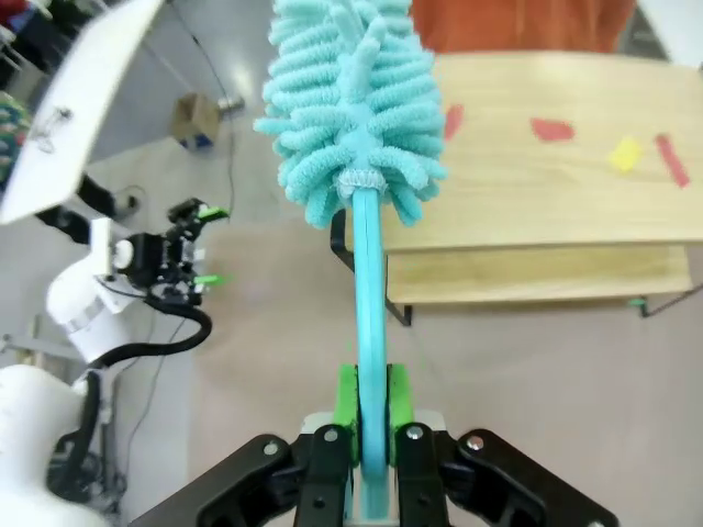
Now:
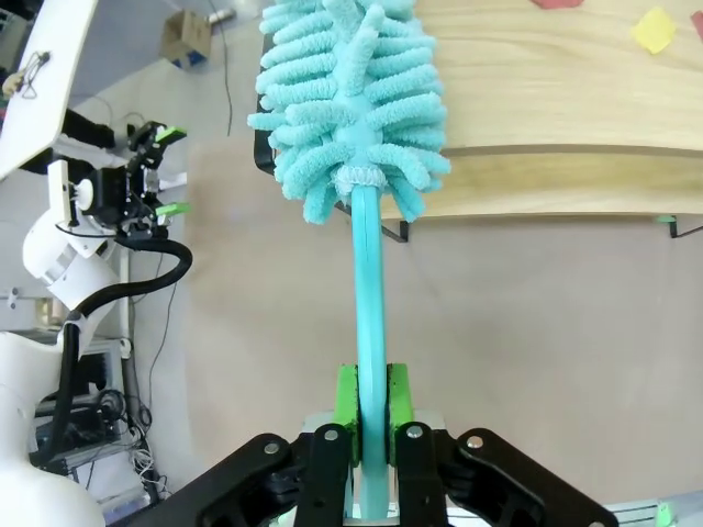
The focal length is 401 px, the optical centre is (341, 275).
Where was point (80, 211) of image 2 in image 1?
[117, 268]
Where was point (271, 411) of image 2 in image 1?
hidden
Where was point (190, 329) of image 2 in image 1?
[193, 399]
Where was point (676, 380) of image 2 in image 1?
[649, 438]
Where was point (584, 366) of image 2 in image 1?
[567, 432]
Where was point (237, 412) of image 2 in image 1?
hidden
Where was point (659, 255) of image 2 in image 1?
[630, 333]
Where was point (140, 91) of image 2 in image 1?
[144, 165]
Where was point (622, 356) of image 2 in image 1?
[600, 421]
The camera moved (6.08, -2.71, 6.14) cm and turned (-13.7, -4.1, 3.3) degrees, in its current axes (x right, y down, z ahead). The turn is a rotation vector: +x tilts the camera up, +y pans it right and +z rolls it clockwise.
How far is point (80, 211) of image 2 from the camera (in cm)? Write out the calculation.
Same point in image 1: (117, 268)
Lens distortion: too large to triangulate
Depth by eye ~ 45.0 cm
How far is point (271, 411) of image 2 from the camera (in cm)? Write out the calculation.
Same point in image 1: hidden, so can't triangulate
Depth by eye ~ 64.9 cm
